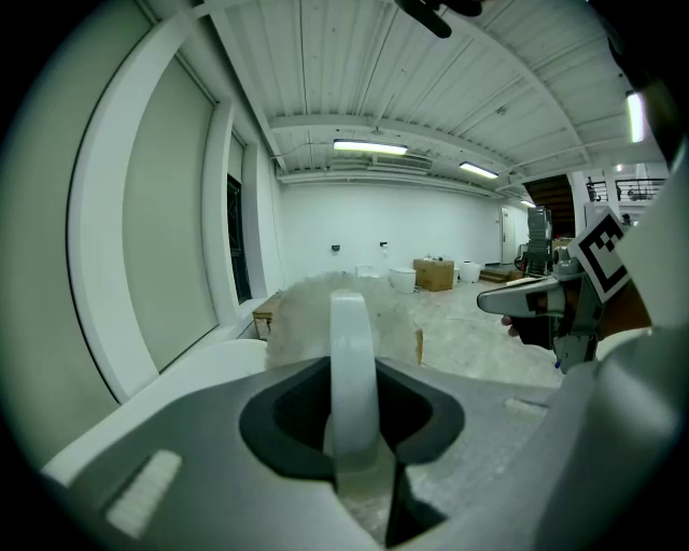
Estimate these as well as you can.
[request] Of the point at (486, 253) and the point at (266, 143), which lies nearer to the camera?
[reply] the point at (266, 143)
[request] Tell me how far into the scene the point at (230, 143) sits, measured from the camera.
[reply] ~1.32 m
[request] how far away is the point at (387, 144) from the camera in this shot
[reply] ~1.93 m
[request] What's the length of the vector from the point at (266, 143) to the point at (469, 290)?
[reply] ~4.68 m
[request] Which of these two is further from the camera: the point at (347, 153), the point at (469, 290)?
[reply] the point at (469, 290)
